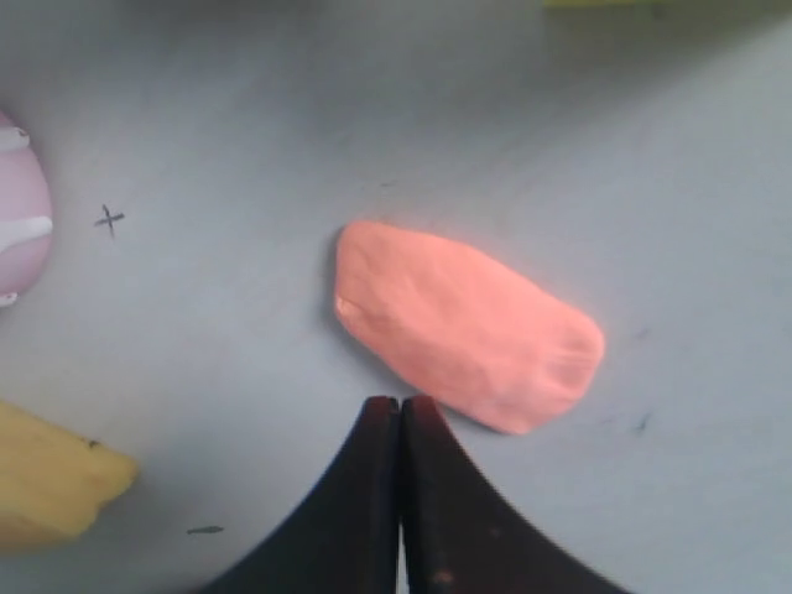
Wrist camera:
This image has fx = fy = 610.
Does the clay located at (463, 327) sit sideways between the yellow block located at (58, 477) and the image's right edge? yes
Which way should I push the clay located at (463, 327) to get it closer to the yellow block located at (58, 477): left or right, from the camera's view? left
